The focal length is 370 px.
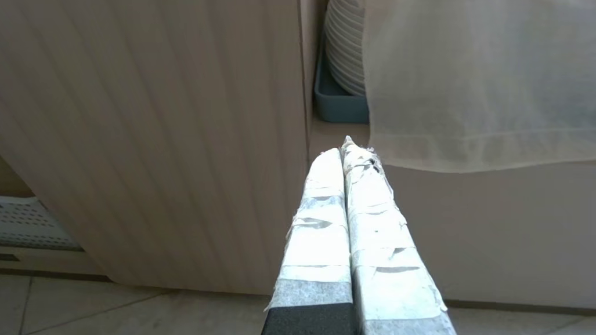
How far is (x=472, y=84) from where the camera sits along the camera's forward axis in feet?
1.303

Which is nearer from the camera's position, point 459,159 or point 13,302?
point 459,159

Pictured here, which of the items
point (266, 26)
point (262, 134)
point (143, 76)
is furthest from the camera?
point (262, 134)

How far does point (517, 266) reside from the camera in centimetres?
58.1

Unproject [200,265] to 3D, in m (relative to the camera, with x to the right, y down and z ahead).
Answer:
(-0.170, 0.173, 0.657)

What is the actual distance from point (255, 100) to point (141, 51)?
0.378 feet

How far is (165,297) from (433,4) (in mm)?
722

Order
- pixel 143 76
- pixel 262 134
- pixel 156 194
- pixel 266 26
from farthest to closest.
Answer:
pixel 156 194 > pixel 262 134 > pixel 143 76 > pixel 266 26

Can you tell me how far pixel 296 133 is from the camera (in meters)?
0.412

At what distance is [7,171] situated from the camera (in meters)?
0.608

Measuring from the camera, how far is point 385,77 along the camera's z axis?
428 millimetres

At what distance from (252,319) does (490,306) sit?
465 millimetres

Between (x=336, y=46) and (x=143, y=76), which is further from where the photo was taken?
(x=336, y=46)

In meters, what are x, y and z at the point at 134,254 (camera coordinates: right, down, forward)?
(-0.284, 0.152, 0.655)

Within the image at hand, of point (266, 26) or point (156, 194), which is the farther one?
point (156, 194)

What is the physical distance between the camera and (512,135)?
42.3 cm

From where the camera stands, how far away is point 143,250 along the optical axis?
641 mm

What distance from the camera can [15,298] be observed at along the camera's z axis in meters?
0.800

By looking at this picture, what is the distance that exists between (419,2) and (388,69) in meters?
0.075

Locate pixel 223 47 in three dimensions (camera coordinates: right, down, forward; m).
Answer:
(-0.068, -0.110, 0.348)

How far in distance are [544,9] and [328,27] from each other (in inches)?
9.81

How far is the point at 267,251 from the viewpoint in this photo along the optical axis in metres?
0.599

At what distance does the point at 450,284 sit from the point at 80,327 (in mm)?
721
